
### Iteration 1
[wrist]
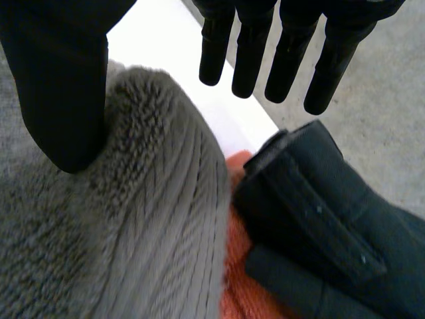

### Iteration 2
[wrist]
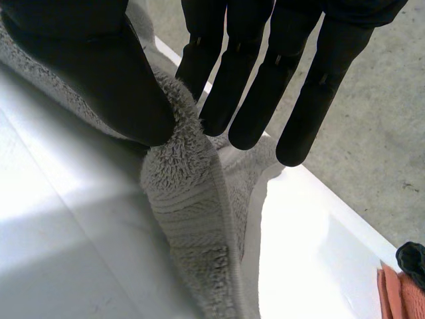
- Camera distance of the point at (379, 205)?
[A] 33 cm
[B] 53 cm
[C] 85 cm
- [B] 53 cm
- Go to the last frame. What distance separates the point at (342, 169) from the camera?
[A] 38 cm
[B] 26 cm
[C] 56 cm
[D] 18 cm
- [C] 56 cm
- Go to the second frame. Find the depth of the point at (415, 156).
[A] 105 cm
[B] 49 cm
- [B] 49 cm
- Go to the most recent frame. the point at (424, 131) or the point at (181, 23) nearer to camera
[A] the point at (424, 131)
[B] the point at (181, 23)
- [A] the point at (424, 131)
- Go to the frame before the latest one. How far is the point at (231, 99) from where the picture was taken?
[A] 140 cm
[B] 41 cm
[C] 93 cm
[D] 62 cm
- [B] 41 cm
